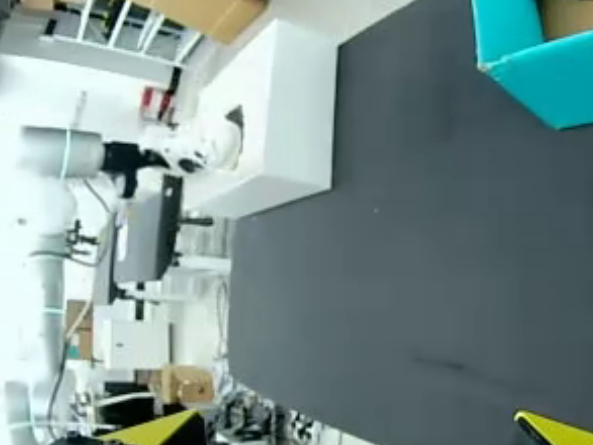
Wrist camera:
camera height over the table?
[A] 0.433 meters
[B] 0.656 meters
[A] 0.433 meters
